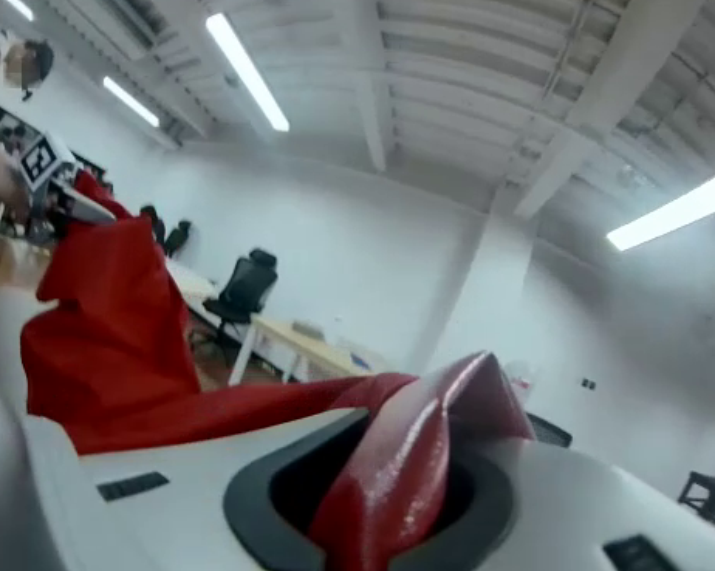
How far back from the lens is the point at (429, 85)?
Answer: I'd say 153cm.
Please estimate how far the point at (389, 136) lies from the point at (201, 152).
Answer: The distance is about 345cm.
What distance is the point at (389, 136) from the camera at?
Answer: Estimated at 220cm.
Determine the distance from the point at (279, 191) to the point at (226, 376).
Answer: I'd say 228cm.
